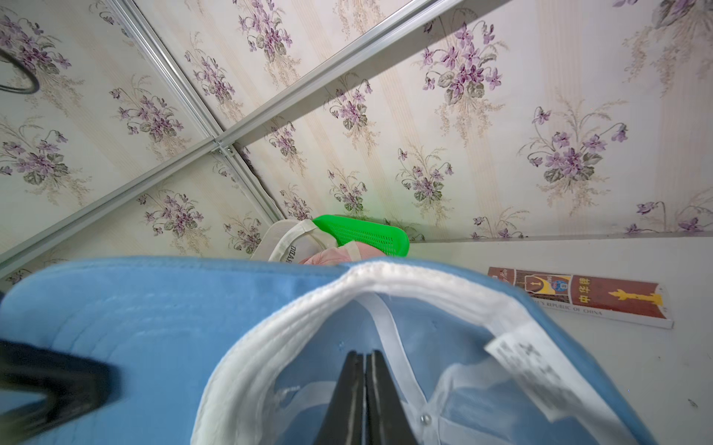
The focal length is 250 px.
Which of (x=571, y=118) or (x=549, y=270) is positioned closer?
(x=571, y=118)

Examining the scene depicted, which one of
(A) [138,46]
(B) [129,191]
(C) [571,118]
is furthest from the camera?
(A) [138,46]

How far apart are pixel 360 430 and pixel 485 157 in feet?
1.52

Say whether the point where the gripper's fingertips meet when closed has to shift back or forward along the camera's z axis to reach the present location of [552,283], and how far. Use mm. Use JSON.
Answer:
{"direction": "forward", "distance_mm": 261}

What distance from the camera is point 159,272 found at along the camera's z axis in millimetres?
80

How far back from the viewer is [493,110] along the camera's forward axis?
0.40m

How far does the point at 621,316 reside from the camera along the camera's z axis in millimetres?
297

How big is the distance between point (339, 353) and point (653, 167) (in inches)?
19.11

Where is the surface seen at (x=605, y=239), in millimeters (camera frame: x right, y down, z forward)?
(399, 27, 404)

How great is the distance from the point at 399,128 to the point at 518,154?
209 millimetres

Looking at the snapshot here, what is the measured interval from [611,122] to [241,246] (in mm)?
861

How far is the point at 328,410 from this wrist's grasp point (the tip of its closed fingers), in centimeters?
2.8

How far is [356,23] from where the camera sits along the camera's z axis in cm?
41.7

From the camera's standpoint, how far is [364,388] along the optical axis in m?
0.08

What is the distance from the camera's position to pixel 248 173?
779 millimetres

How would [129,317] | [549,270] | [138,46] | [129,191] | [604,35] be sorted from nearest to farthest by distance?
[129,317], [604,35], [549,270], [129,191], [138,46]

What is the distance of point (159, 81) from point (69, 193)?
12.46 inches

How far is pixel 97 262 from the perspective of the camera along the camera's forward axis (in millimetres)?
79

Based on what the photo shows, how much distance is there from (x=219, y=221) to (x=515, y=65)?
0.77m

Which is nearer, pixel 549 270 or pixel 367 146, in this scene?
pixel 549 270

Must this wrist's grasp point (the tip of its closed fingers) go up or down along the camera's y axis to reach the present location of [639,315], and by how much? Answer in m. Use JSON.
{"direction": "down", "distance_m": 0.050}

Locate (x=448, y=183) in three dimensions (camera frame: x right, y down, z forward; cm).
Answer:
(17.9, -7.0, 50.2)

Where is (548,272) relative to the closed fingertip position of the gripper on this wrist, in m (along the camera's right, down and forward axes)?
(0.283, 0.021, 0.278)

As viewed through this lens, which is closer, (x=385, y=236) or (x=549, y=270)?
(x=549, y=270)

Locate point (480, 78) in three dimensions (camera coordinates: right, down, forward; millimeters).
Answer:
(185, -203, 380)

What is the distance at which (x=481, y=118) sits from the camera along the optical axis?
40.9cm

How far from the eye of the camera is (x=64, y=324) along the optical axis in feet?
0.28
